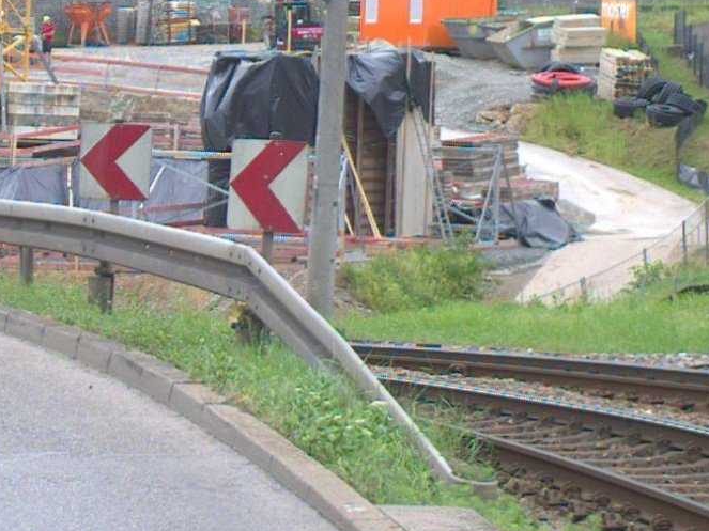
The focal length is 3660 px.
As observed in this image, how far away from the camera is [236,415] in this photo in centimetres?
1760

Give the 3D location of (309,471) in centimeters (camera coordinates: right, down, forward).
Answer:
(-19, 87, 1557)

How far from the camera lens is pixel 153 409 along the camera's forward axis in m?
19.2

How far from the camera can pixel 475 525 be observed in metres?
14.8

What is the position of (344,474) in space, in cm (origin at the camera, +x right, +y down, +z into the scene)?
(-4, 90, 1590)

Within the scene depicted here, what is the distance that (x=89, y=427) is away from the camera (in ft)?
59.3

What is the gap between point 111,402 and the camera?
766 inches

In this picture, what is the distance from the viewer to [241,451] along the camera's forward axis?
55.9ft

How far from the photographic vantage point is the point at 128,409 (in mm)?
19119

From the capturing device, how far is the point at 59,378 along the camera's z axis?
2094cm

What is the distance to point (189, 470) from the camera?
16258 mm

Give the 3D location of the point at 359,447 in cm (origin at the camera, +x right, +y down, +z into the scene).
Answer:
(2, 80, 1627)
